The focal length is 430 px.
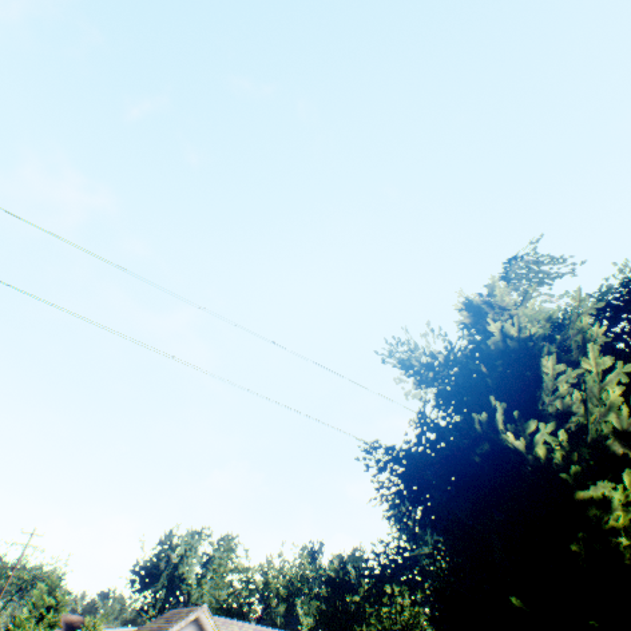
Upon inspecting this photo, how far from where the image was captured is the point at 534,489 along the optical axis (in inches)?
229

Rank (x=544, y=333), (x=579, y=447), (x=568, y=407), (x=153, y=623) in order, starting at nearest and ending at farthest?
1. (x=579, y=447)
2. (x=568, y=407)
3. (x=544, y=333)
4. (x=153, y=623)

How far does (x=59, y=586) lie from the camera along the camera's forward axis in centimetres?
7063

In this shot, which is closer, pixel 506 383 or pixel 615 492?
pixel 615 492

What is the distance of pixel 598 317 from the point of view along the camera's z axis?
1000 centimetres

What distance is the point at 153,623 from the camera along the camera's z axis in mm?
30618

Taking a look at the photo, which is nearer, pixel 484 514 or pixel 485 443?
pixel 485 443

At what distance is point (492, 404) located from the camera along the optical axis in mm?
6116

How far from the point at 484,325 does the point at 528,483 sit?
140 inches

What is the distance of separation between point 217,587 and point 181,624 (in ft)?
202

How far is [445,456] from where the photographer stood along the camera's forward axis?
6390mm

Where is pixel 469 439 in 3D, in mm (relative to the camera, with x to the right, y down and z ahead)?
(2122, 1696, 6010)

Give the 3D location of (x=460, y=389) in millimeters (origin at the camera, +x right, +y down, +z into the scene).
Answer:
(2397, 1220, 7182)

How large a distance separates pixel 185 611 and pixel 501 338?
3168 centimetres

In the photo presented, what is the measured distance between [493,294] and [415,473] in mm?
4904

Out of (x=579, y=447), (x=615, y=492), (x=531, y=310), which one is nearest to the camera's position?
(x=615, y=492)

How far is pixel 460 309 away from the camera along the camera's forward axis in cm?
849

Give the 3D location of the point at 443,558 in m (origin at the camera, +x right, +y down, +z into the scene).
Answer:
(3.58, 6.81, 12.44)

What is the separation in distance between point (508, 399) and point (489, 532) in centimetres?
198

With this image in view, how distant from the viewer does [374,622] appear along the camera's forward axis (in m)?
68.6

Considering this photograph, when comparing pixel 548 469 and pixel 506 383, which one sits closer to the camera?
pixel 548 469

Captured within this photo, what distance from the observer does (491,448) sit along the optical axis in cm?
593

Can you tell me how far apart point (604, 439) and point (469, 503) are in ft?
7.23
